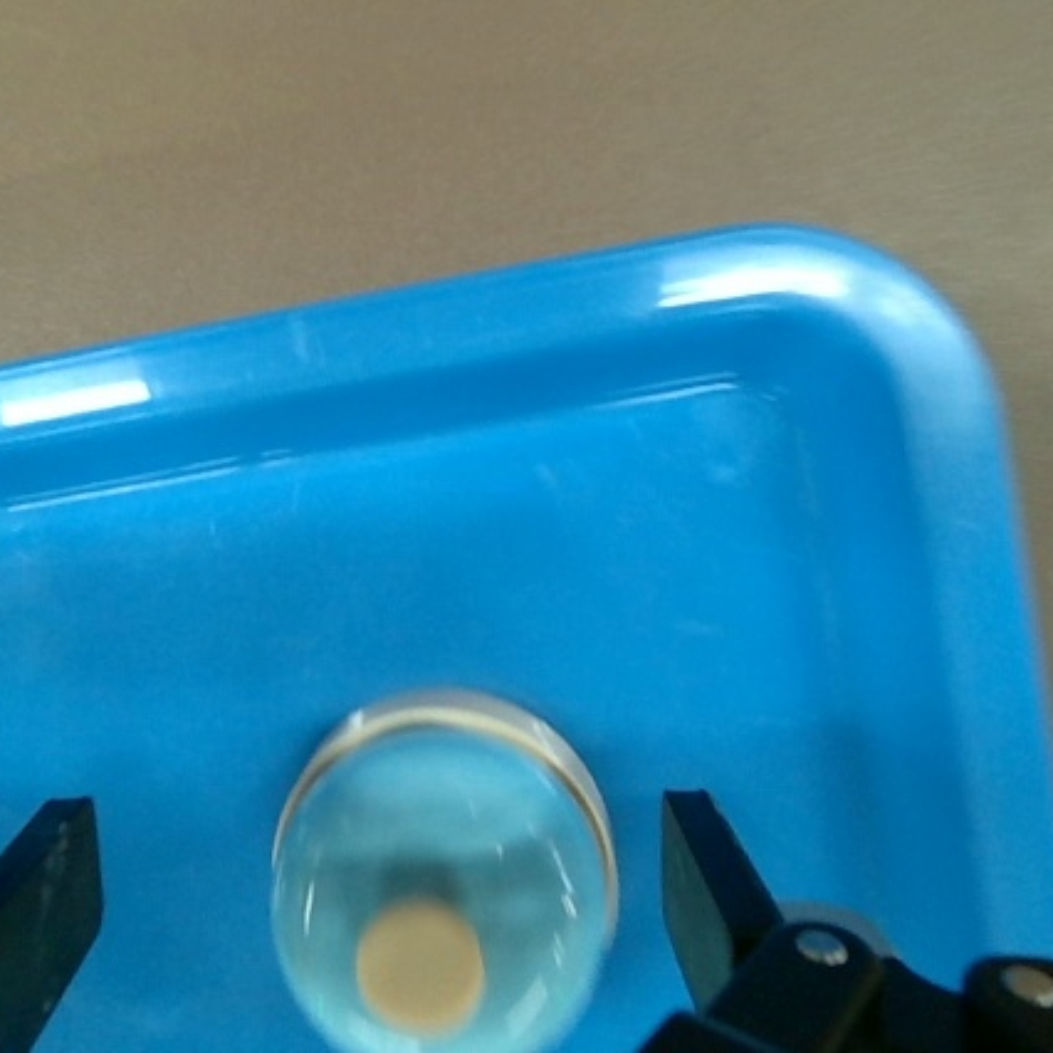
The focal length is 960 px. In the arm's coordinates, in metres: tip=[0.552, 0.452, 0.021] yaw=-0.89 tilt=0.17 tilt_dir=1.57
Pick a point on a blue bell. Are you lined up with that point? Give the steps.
Blue bell: pixel (443, 871)
Going straight down, the gripper lands at: (380, 811)
Gap right in the image ≈ 0.013 m
Gap up in the image ≈ -0.005 m
Image right, in the arm's axes = (cos(yaw), sin(yaw)) = (cos(-0.89), sin(-0.89)) = (0.629, -0.777)
Image up, in the arm's axes = (-sin(yaw), cos(yaw)) = (0.777, 0.629)
Move = gap right · image right + gap up · image up = 0.013 · (0.629, -0.777) + (-0.005) · (0.777, 0.629) = (0.004, -0.013) m
Goal = tip + move = (0.552, 0.452) + (0.004, -0.013) = (0.556, 0.439) m
Length of the move = √(0.004² + (-0.013)²) = 0.014 m
Lined up (within 0.02 m)? 0.014 < 0.02, so yes
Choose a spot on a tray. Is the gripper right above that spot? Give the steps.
Tray: pixel (389, 362)
Going straight down, the gripper lands at: (380, 811)
Gap right in the image ≈ 0.004 m
Gap up in the image ≈ 0.077 m
Image right, in the arm's axes = (cos(yaw), sin(yaw)) = (cos(-0.89), sin(-0.89)) = (0.629, -0.777)
Image up, in the arm's axes = (-sin(yaw), cos(yaw)) = (0.777, 0.629)
Move = gap right · image right + gap up · image up = 0.004 · (0.629, -0.777) + 0.077 · (0.777, 0.629) = (0.062, 0.045) m
Goal = tip + move = (0.552, 0.452) + (0.062, 0.045) = (0.614, 0.497) m
Length of the move = √(0.062² + 0.045²) = 0.077 m
Lined up (within 0.02 m)? 0.077 ≥ 0.02, so no
